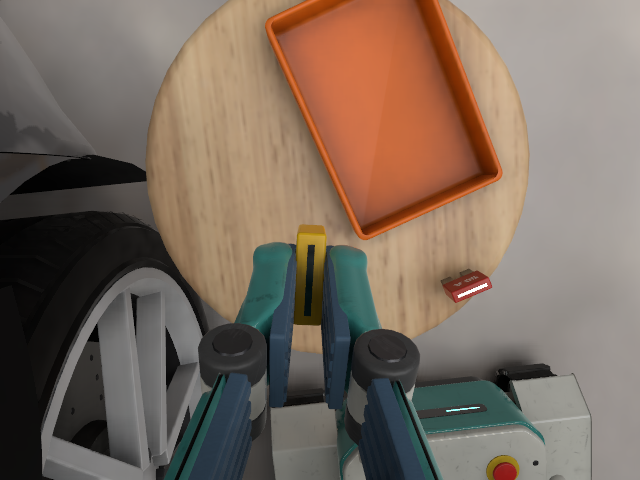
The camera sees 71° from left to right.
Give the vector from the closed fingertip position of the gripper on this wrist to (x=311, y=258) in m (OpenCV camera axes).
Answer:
(0.001, -0.013, 0.000)

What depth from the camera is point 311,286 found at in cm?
13.7

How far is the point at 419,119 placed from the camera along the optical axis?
0.330 m

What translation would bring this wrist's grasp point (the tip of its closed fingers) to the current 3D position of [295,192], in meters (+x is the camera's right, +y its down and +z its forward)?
(-0.015, -0.055, 0.206)

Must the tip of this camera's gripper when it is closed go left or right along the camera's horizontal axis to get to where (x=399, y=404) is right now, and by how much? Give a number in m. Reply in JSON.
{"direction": "right", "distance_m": 0.019}

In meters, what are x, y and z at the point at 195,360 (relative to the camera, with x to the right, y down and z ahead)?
(-0.200, 0.194, 0.726)

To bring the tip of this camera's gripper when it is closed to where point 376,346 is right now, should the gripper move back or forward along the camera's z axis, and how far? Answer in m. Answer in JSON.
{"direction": "back", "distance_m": 0.035}

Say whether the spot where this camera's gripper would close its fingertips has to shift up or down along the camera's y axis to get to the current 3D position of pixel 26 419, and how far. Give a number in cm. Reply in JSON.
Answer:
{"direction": "down", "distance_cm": 6.6}

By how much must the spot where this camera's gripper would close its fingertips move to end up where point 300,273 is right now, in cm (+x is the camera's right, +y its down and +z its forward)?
(-0.3, -0.9, 0.2)

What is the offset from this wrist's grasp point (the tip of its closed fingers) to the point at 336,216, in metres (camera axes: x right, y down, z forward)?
(0.016, -0.037, 0.211)

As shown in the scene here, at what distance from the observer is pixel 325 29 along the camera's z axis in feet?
1.041

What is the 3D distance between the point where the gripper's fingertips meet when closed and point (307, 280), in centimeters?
0.7

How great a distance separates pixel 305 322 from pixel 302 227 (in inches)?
1.20

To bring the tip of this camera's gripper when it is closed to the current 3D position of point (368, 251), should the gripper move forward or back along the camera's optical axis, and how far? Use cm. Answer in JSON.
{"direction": "forward", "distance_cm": 21.6}

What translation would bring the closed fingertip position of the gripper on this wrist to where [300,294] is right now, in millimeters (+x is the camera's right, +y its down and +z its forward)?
(-3, -2, 3)

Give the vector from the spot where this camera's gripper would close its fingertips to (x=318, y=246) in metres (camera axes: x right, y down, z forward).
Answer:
(0.003, -0.017, 0.000)

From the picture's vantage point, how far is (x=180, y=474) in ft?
0.240

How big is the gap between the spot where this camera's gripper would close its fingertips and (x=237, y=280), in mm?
222
